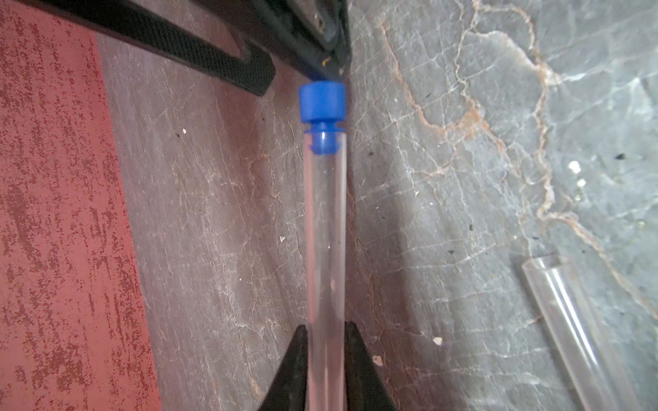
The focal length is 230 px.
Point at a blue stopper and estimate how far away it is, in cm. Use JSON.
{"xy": [320, 95], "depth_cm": 7.4}
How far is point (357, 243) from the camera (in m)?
0.147
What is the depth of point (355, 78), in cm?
13.5
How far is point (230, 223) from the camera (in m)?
0.232
